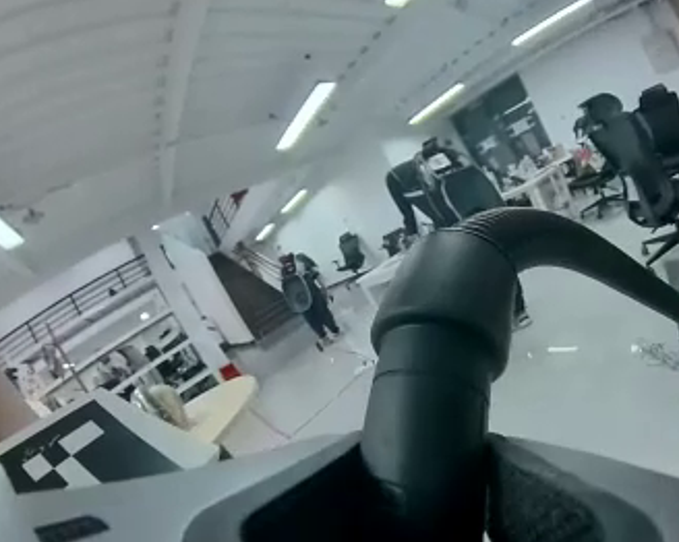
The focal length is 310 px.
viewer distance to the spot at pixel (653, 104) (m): 1.95
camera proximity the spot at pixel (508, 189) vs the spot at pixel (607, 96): spot at pixel (607, 96)
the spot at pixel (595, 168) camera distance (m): 2.75
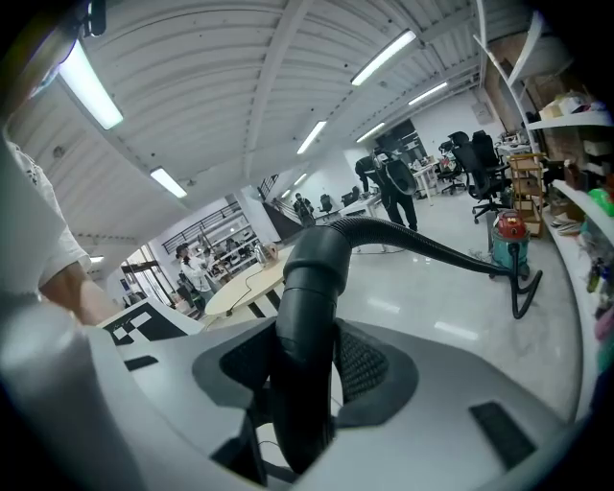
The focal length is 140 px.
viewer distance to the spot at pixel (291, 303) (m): 0.10
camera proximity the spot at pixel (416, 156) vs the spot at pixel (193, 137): spot at pixel (193, 137)
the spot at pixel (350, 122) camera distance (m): 3.44
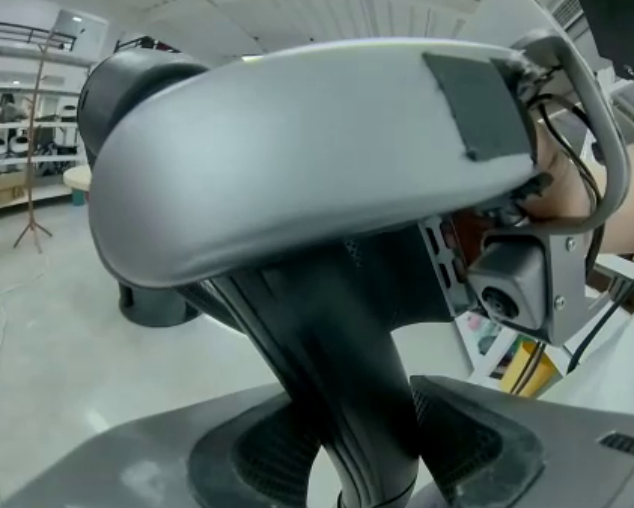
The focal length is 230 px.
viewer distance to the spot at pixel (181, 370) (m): 0.98
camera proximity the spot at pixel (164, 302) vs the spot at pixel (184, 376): spot at pixel (184, 376)
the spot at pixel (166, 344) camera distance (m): 1.06
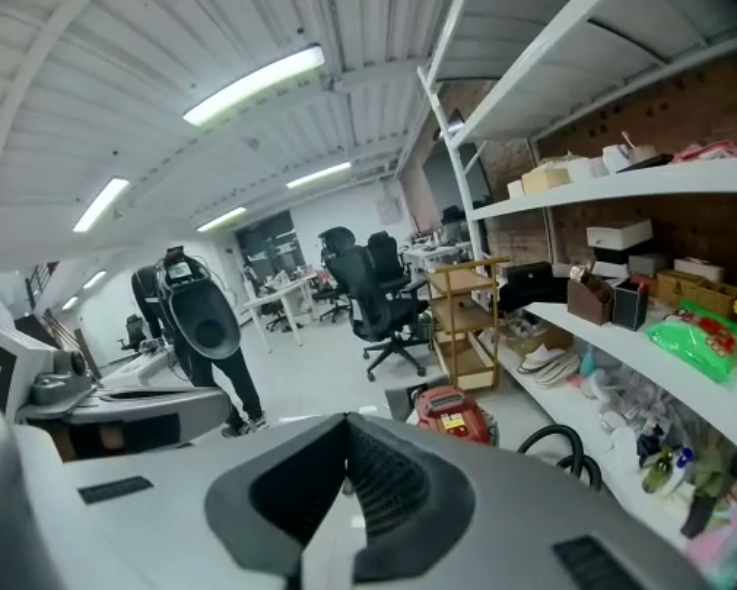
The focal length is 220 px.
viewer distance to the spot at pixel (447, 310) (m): 1.47
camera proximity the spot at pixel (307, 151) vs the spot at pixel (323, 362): spot at pixel (323, 362)
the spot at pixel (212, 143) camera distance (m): 1.92
